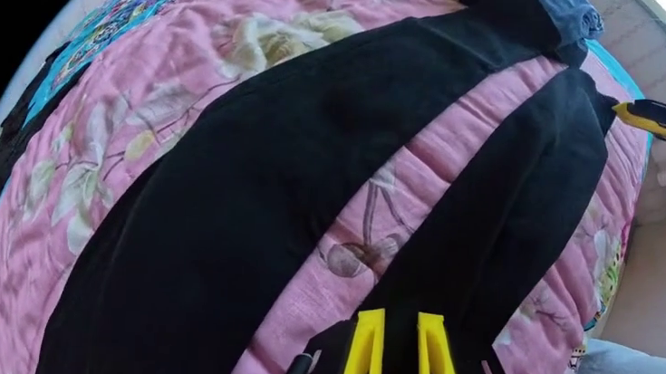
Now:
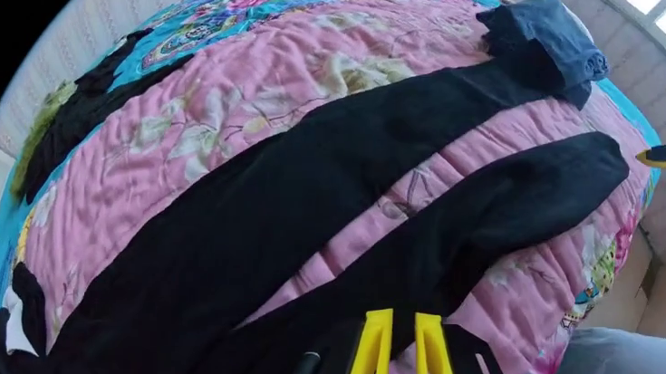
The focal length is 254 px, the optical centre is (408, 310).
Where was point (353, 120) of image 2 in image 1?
[271, 110]
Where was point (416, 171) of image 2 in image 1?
[374, 183]
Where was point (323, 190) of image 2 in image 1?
[229, 248]
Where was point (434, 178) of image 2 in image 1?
[402, 192]
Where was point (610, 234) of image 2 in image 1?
[617, 234]
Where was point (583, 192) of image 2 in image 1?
[593, 187]
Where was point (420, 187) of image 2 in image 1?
[383, 212]
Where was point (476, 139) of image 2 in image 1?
[459, 118]
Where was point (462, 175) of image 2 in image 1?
[445, 180]
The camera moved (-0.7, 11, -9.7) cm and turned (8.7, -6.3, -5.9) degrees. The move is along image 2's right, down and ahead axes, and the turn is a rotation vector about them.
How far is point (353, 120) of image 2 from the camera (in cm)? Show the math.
Same point in image 1: (271, 110)
Lens distortion: too large to triangulate
Estimated depth ≈ 30.6 cm
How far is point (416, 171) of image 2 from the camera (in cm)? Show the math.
Same point in image 1: (374, 183)
Lens distortion: too large to triangulate
Estimated depth ≈ 31.5 cm
